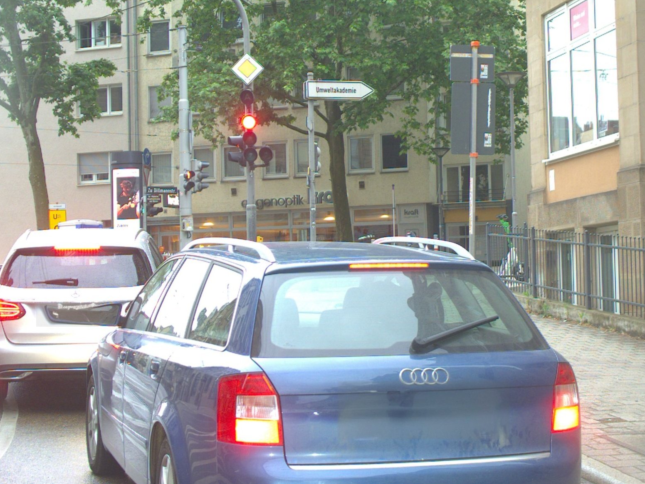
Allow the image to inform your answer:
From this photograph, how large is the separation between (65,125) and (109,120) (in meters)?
2.38

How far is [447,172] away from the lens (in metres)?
57.7

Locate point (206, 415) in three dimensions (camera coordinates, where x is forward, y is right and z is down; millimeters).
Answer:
(5622, -456, 678)

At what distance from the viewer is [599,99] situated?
70.9 feet

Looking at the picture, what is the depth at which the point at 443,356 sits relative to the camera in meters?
5.49

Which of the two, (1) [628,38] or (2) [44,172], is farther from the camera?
(2) [44,172]

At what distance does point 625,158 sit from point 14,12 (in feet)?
128

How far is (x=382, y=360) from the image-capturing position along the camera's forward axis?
5.44 meters

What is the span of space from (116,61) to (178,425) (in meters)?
50.1

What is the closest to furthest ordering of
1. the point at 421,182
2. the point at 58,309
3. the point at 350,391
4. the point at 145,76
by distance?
the point at 350,391 < the point at 58,309 < the point at 421,182 < the point at 145,76

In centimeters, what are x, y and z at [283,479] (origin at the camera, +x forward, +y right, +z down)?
(533, -15, 88)

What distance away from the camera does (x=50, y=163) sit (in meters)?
53.0

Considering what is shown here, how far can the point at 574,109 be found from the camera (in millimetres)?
21159

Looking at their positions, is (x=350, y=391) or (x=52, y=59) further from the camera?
(x=52, y=59)

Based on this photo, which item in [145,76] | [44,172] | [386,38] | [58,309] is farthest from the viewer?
[145,76]

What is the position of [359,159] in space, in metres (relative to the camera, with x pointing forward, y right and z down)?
(58.20, 1.49, -3.35)

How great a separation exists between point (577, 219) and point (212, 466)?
50.2 feet

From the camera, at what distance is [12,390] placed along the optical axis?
39.3ft

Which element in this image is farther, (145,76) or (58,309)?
(145,76)

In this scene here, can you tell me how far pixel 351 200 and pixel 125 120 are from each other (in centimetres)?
1681

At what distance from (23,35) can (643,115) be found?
127 ft

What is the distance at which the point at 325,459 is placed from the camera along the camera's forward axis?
210 inches

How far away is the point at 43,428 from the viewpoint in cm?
1095
